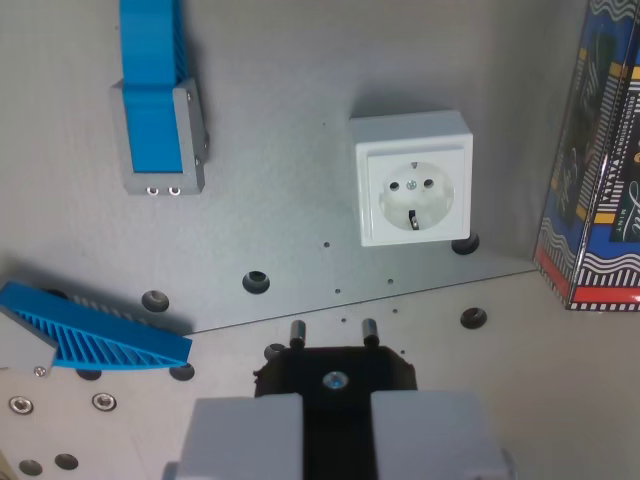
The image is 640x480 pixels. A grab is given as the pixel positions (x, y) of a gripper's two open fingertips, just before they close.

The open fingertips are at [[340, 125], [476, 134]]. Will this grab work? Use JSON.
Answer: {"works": true}

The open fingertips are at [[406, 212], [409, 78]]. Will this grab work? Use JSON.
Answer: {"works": false, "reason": "finger_hits_object"}

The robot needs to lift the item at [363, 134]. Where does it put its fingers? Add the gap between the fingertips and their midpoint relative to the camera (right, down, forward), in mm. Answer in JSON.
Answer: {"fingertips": [[336, 180], [480, 168]], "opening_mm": 83, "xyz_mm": [49, -41, 349]}

